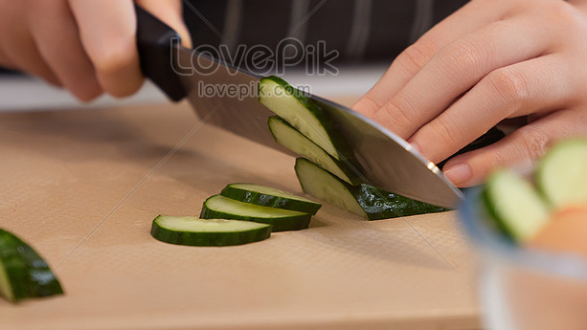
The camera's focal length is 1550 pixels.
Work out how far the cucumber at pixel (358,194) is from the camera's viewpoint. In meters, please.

0.753 metres

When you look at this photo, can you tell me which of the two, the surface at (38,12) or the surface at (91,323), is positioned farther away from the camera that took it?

The surface at (38,12)

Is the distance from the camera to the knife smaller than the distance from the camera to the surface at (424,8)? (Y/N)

Y

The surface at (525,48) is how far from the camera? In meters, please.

0.769 metres

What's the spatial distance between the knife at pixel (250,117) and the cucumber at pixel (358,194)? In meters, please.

0.089 metres

